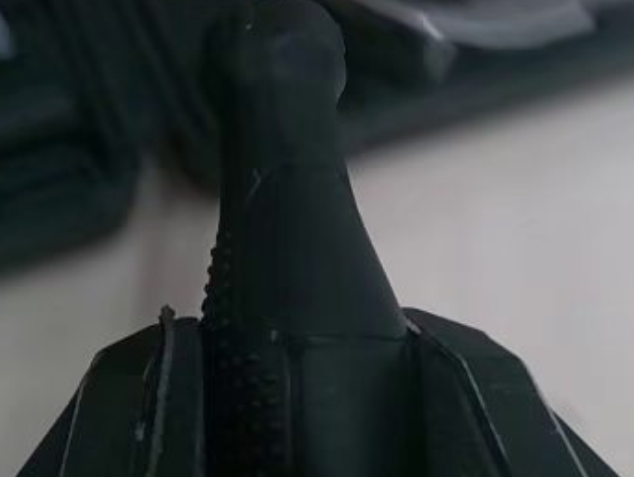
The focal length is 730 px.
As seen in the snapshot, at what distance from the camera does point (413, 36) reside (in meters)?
0.20

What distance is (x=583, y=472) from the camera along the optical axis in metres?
0.06

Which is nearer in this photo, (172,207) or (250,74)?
(250,74)

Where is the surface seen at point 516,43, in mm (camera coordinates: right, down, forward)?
(54, -53, 205)

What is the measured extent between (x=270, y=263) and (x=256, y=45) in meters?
0.03

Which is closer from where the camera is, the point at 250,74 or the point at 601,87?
the point at 250,74

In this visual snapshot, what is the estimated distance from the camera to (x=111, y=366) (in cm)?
7.4

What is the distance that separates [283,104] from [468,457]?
0.164 ft

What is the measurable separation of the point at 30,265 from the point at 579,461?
14.4 centimetres

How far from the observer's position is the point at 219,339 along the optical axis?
0.270ft

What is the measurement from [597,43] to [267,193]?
0.15 m

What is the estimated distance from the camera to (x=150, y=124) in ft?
0.58

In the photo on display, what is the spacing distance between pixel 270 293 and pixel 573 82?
16.1cm

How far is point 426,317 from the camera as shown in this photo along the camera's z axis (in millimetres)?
91

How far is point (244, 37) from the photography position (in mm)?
98

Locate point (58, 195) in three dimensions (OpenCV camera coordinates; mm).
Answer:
(-62, -10, 168)

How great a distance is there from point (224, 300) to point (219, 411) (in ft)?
0.04

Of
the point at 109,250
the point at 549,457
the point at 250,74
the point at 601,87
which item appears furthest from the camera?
the point at 601,87

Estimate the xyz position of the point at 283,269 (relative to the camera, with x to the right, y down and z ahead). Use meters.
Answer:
(-0.004, 0.003, 0.083)

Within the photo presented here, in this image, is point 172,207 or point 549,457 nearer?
point 549,457

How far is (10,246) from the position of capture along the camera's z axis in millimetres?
163

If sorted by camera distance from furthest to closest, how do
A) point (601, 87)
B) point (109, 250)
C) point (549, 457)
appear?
point (601, 87)
point (109, 250)
point (549, 457)

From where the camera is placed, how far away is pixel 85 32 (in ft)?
0.62
